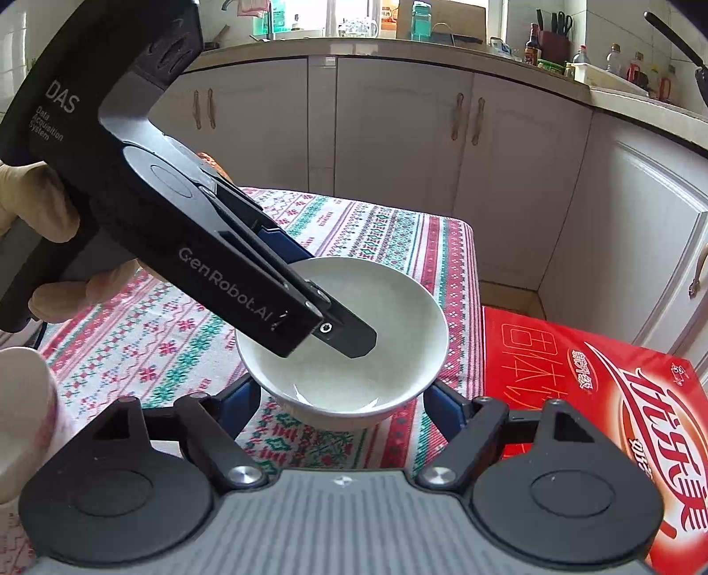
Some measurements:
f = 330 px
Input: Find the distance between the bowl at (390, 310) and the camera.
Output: I'd say 7.3 in.
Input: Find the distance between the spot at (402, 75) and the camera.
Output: I'd say 28.7 in.
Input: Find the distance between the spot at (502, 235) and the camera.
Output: I'd say 37.5 in.
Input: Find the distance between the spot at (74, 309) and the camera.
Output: I'd say 4.7 in.
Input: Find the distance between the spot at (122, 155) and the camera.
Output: I'd say 2.8 in.
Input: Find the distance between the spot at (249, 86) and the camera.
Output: I'd say 32.5 in.
